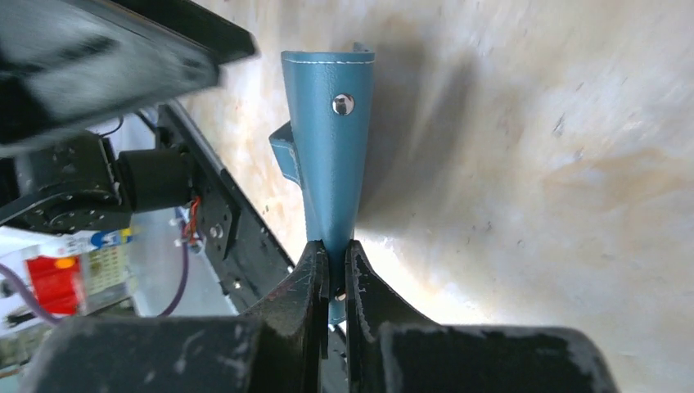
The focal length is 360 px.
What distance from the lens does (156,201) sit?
339 millimetres

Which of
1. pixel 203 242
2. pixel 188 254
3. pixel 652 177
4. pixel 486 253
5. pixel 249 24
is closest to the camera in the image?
pixel 652 177

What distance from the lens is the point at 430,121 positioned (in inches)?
6.30

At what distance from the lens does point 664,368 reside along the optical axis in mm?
112

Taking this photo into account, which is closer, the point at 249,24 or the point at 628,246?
the point at 628,246

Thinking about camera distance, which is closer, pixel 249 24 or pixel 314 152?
pixel 314 152

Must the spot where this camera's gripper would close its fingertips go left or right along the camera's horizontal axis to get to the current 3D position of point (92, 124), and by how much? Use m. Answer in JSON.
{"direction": "left", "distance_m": 0.092}

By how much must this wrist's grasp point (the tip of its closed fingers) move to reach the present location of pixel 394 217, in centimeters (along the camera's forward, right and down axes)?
(3.8, 2.9, -1.1)

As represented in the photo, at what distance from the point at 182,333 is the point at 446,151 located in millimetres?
141

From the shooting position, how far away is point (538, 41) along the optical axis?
12.3cm

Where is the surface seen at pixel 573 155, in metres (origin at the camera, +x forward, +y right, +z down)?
(0.121, 0.078, -0.015)

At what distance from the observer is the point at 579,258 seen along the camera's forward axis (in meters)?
0.125

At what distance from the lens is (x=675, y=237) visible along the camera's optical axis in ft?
0.344

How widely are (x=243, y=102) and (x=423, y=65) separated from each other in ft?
0.567

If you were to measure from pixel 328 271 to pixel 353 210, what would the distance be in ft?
0.077

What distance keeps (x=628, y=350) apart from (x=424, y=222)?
89mm

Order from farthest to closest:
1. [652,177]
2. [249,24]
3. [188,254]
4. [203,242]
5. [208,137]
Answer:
[188,254]
[203,242]
[208,137]
[249,24]
[652,177]

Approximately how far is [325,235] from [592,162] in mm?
95

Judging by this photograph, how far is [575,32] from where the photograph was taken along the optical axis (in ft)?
0.374

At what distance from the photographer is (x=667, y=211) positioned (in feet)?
0.345

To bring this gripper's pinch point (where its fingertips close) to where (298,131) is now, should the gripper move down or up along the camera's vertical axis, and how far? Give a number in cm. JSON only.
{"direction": "up", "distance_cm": 4.4}

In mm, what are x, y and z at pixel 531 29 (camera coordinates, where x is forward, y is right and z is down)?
(123, 65, -59)

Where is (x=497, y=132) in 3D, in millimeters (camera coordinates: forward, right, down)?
(139, 59, -26)

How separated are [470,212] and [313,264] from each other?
7.8 centimetres

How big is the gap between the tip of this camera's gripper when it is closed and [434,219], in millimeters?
50

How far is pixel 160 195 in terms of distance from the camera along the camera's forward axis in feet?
1.115
